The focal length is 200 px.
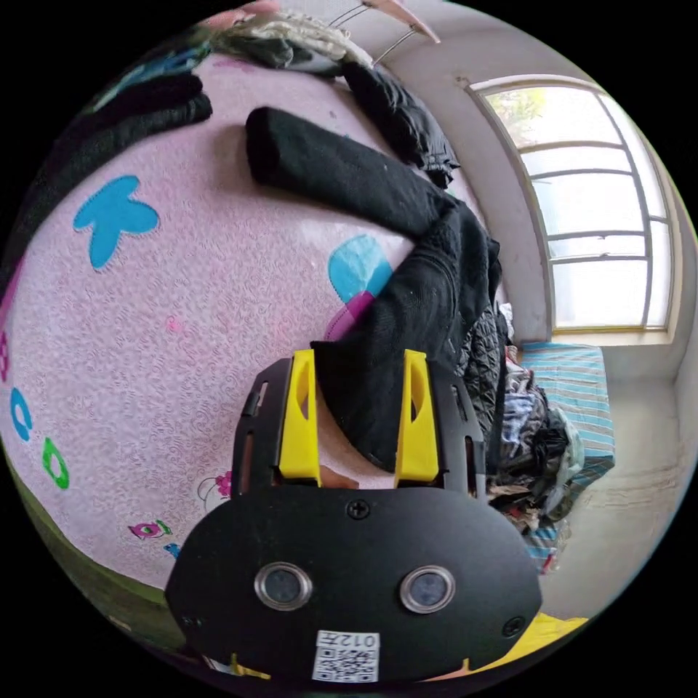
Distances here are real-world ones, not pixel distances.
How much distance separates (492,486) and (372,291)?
912mm

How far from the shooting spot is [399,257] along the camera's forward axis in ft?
1.022

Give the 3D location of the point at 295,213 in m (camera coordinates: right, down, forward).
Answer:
(-0.061, -0.153, 0.187)

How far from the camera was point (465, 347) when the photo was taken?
426 millimetres

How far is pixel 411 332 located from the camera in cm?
24.1

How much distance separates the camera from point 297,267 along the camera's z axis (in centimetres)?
19.0

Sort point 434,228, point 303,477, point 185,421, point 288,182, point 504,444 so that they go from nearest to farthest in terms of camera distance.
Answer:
point 303,477, point 185,421, point 288,182, point 434,228, point 504,444

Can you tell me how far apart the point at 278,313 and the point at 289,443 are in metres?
0.136

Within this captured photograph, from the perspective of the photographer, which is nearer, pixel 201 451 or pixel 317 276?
pixel 201 451

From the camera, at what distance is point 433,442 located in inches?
2.73

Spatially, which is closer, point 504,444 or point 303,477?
point 303,477

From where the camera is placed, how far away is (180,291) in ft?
0.391

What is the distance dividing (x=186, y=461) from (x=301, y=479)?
0.129 meters

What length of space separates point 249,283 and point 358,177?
204 mm

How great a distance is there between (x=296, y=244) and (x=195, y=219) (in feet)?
0.338

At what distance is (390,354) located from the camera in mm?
215

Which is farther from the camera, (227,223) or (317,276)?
(317,276)

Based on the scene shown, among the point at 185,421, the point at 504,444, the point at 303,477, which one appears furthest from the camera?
the point at 504,444

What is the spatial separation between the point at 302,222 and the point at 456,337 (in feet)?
1.127

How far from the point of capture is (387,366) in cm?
21.3

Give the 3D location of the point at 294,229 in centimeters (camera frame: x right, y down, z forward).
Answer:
(-6.0, -13.1, 18.7)

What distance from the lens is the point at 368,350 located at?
193 mm

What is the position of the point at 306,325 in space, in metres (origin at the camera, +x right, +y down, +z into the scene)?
(-0.044, -0.028, 0.196)
